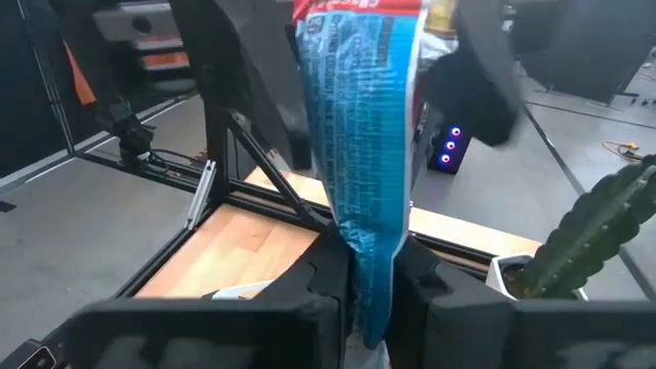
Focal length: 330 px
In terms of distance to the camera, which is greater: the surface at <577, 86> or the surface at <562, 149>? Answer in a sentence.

For the surface at <577, 86> versus the surface at <562, 149>, the deeper object is the surface at <577, 86>.

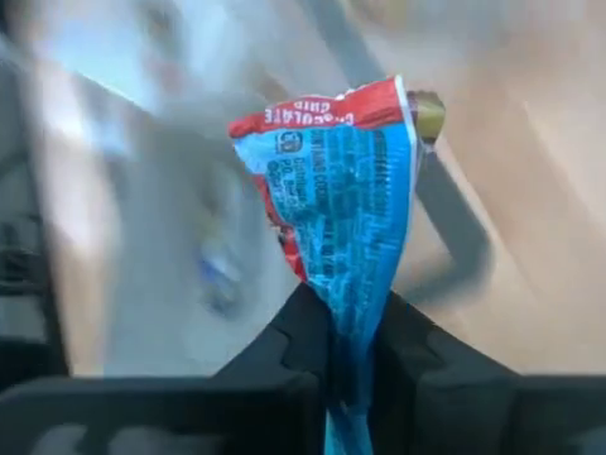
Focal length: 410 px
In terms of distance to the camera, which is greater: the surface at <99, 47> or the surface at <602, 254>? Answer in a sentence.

For the surface at <99, 47> versus the surface at <602, 254>, the deeper object is the surface at <99, 47>.

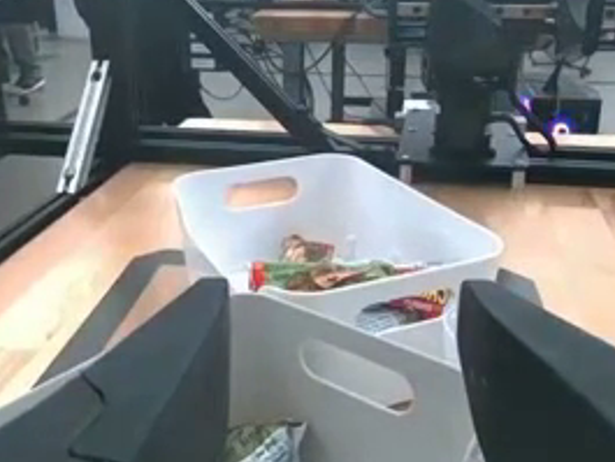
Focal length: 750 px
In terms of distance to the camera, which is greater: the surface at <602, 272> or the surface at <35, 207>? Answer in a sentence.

For the surface at <602, 272> versus the surface at <35, 207>, the deeper object is the surface at <35, 207>.

